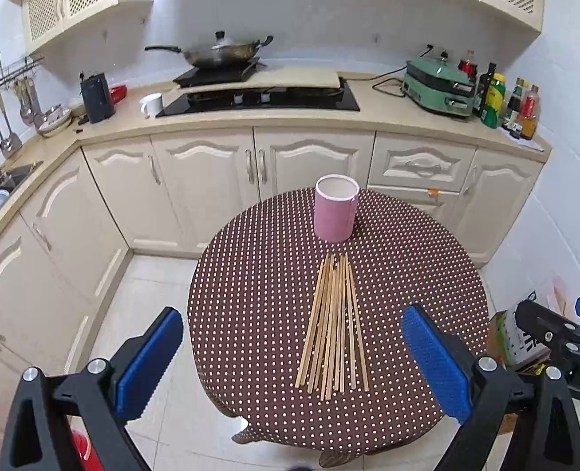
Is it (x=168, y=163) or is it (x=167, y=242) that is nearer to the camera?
(x=168, y=163)

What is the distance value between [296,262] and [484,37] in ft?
4.852

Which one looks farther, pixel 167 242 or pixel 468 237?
pixel 167 242

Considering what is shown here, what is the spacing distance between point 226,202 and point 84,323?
0.895 metres

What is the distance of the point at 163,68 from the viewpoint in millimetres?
1166

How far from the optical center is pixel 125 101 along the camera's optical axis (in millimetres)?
1144

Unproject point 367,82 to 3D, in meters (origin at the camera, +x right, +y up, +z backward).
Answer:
(0.367, 0.727, -1.124)

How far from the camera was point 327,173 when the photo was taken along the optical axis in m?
0.949

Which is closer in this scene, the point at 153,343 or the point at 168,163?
the point at 153,343

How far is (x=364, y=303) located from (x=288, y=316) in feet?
0.426

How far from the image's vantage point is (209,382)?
0.355 metres

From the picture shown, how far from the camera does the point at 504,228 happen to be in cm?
105.0

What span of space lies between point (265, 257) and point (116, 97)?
1360mm

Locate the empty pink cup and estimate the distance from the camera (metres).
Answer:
[336, 213], 0.505 metres

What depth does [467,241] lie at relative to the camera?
44.68 inches

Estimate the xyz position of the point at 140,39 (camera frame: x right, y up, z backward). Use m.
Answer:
(-0.804, 1.045, -1.018)

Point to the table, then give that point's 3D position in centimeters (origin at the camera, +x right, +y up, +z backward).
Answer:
(415, 277), at (23.5, -7.9, -47.1)

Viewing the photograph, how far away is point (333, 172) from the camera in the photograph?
0.944 m

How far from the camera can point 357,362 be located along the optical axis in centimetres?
36.9
